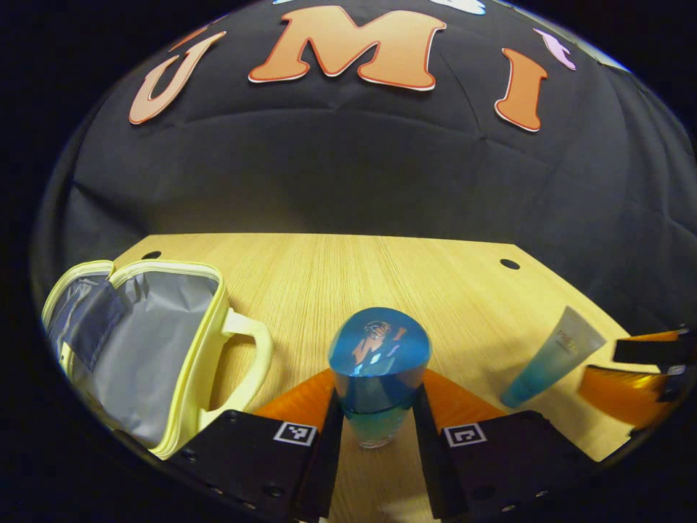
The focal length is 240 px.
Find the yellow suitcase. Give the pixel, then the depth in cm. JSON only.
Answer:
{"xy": [203, 363], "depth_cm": 16.5}

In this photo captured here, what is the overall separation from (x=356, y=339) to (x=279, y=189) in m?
0.48

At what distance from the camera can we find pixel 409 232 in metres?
0.55

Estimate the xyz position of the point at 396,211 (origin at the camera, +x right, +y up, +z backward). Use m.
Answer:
(0.108, 0.134, -0.520)

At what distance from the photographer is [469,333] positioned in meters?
0.28

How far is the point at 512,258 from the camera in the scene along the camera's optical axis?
509 millimetres

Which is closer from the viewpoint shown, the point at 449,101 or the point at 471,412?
the point at 471,412

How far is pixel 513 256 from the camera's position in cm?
52.9

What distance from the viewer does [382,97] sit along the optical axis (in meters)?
0.35

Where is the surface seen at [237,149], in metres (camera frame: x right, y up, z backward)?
(-0.253, 0.274, -0.414)

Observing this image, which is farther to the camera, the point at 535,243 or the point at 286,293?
the point at 535,243

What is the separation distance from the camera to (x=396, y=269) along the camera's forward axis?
426 millimetres

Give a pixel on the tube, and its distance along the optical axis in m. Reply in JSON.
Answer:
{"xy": [551, 357], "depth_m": 0.125}

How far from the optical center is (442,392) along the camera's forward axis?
9.7cm

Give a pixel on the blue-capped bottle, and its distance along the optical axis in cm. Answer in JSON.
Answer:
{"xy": [377, 374], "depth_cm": 7.8}

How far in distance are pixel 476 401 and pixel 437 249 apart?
475 mm

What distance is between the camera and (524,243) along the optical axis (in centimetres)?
60.8

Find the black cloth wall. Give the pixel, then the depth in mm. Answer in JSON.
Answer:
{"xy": [381, 181], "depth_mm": 475}

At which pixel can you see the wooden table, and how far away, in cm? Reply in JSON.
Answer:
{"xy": [381, 276], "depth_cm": 40.6}

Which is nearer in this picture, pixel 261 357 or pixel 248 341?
pixel 261 357

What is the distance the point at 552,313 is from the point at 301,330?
447 mm

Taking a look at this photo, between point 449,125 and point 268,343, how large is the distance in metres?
0.53
